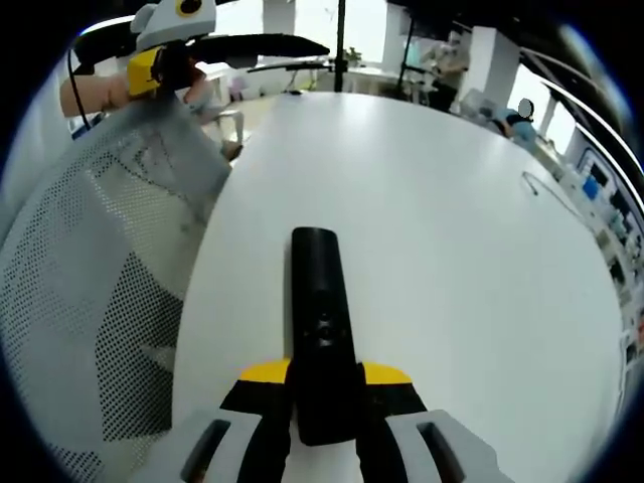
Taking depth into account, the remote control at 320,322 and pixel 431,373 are 8.8 cm apart.
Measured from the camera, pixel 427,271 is 16.4 cm away.
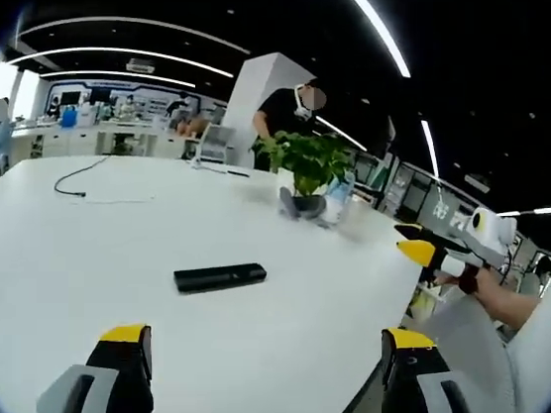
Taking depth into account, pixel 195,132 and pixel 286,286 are 272.9 cm apart.
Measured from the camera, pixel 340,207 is 73.2 cm away.
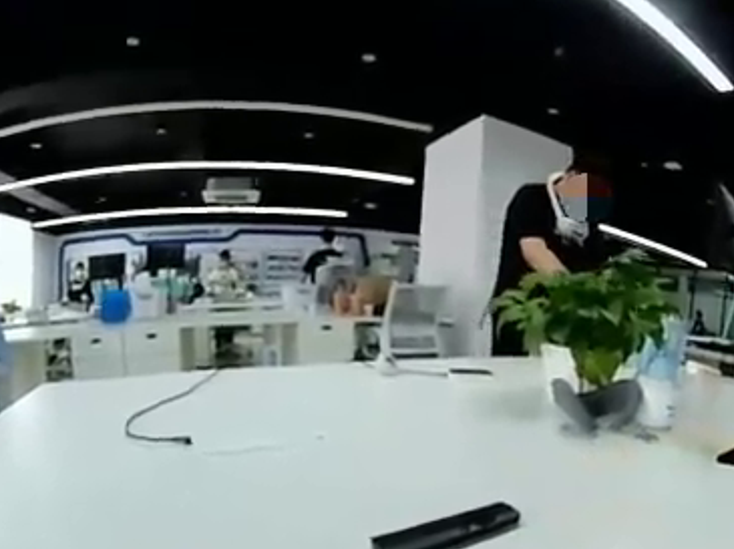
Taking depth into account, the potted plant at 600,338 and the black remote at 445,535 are 52.6 cm apart.
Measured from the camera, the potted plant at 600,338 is 67.9 cm away.
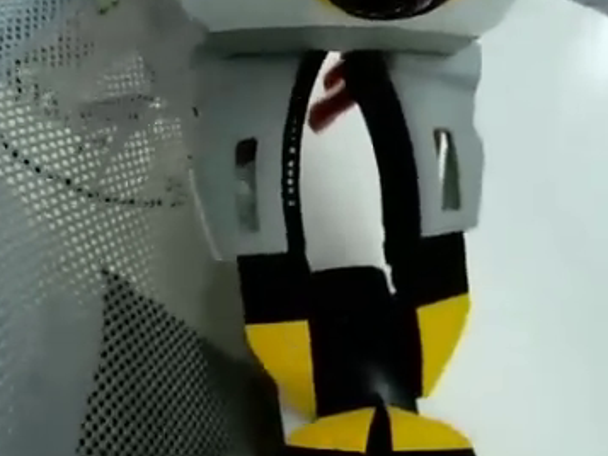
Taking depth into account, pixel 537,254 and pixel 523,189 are 4.8 cm apart.
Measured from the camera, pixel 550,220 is 18.2 cm away.
